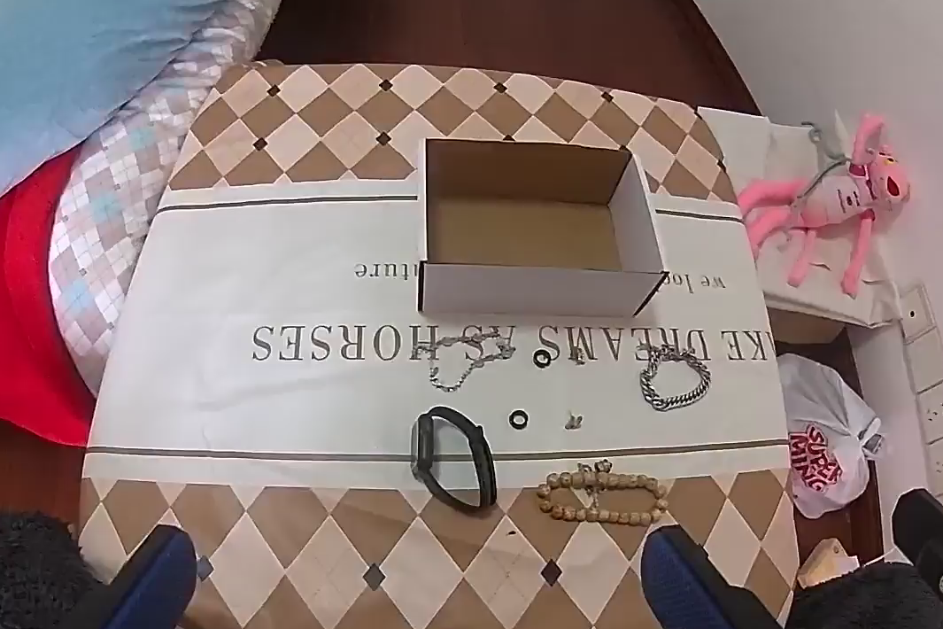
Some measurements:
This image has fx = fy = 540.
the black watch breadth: 55 millimetres
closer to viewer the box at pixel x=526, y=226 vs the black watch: The black watch
